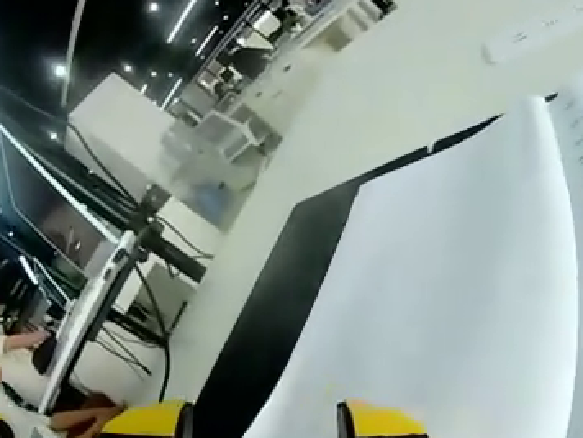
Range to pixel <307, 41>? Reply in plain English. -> The depth of pixel <307, 41> is 244.7 centimeters.
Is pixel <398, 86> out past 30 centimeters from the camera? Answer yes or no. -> yes
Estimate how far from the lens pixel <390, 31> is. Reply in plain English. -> The range from the camera to pixel <390, 31> is 64.8 centimeters.
